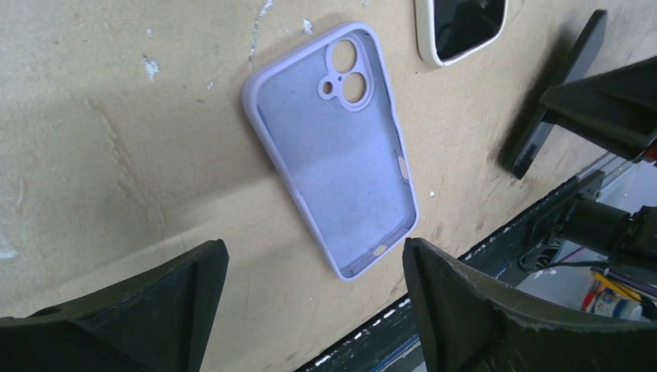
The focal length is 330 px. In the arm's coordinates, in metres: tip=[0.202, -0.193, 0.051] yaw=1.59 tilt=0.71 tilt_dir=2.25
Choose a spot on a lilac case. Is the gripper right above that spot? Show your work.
Lilac case: at (331, 139)
Where the gripper would land: (272, 207)
Error right in the image ≈ 0.038 m
Error up in the image ≈ 0.032 m
Image right, in the arm's axes = (cos(yaw), sin(yaw)) = (cos(1.59), sin(1.59)) = (-0.019, 1.000)
Image up, in the arm's axes = (-sin(yaw), cos(yaw)) = (-1.000, -0.019)
Move = error right * image right + error up * image up = 0.038 * (-0.019, 1.000) + 0.032 * (-1.000, -0.019) = (-0.033, 0.037) m
Goal = tip + move = (0.202, -0.193) + (-0.033, 0.037) = (0.169, -0.156) m
Distance to move = sqrt((-0.033)^2 + 0.037^2) = 0.050 m
Lined up (within 0.02 m)? 0.050 >= 0.02, so no
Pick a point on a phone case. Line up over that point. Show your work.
Phone case: at (428, 30)
Where the gripper would land: (272, 207)
Error right in the image ≈ 0.095 m
Error up in the image ≈ 0.089 m
Image right, in the arm's axes = (cos(yaw), sin(yaw)) = (cos(1.59), sin(1.59)) = (-0.019, 1.000)
Image up, in the arm's axes = (-sin(yaw), cos(yaw)) = (-1.000, -0.019)
Move = error right * image right + error up * image up = 0.095 * (-0.019, 1.000) + 0.089 * (-1.000, -0.019) = (-0.091, 0.093) m
Goal = tip + move = (0.202, -0.193) + (-0.091, 0.093) = (0.111, -0.100) m
Distance to move = sqrt((-0.091)^2 + 0.093^2) = 0.130 m
Lined up before moving (within 0.02 m)? 0.130 >= 0.02, so no
